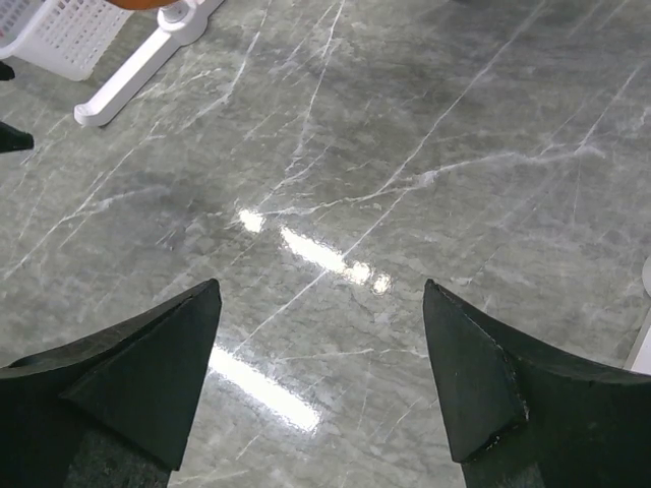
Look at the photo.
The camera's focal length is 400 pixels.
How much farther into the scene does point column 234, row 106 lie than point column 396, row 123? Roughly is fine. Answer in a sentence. Subtracting the depth of point column 396, row 123 from that of point column 234, row 106 gives 0.06 meters.
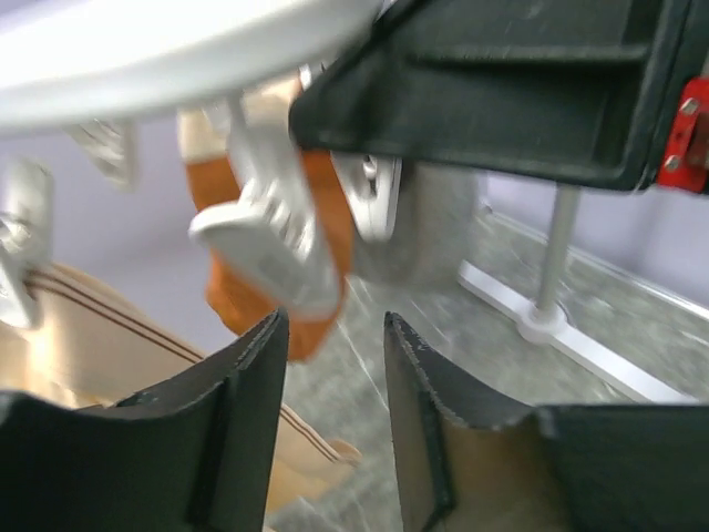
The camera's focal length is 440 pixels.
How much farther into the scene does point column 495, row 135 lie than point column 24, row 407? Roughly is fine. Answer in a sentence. Subtracting the depth of point column 24, row 407 from that of point column 495, row 135 gives 0.06 meters.
